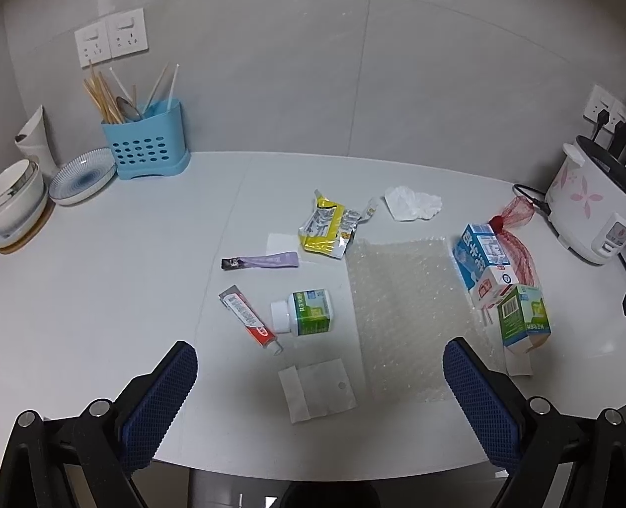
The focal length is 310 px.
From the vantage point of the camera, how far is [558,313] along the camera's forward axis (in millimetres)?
384

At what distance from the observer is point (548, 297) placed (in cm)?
40.3

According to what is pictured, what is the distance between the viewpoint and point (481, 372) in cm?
7.9

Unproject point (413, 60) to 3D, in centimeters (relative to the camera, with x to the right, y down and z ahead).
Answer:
(17.0, -33.5, 43.3)

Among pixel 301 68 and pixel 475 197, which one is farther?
pixel 475 197

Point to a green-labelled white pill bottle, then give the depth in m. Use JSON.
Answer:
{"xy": [307, 313], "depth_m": 0.326}

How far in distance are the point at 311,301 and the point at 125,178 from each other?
478mm

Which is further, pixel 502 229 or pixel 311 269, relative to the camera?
pixel 502 229

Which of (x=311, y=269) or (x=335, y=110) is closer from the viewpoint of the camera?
(x=311, y=269)

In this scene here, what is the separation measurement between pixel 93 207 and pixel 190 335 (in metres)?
0.368

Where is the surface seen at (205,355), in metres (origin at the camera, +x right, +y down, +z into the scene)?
(-0.124, 0.117, 0.326)

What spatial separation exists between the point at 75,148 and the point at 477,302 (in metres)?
0.894

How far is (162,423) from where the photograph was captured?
73 millimetres

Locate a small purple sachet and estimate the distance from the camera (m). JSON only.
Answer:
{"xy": [262, 261], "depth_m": 0.412}

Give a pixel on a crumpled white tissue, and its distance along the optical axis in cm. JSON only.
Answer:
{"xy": [411, 201], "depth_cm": 49.7}

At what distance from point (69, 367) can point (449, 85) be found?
0.749 m

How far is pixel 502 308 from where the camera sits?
0.371 metres

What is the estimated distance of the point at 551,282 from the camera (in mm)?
425

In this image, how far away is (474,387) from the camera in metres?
0.079

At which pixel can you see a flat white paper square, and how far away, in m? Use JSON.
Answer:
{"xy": [319, 388], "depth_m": 0.310}

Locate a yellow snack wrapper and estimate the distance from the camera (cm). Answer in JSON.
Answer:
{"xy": [327, 229], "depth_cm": 43.7}

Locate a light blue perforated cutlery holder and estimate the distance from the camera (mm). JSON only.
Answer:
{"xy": [148, 144], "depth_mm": 485}

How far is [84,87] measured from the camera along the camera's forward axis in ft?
1.437
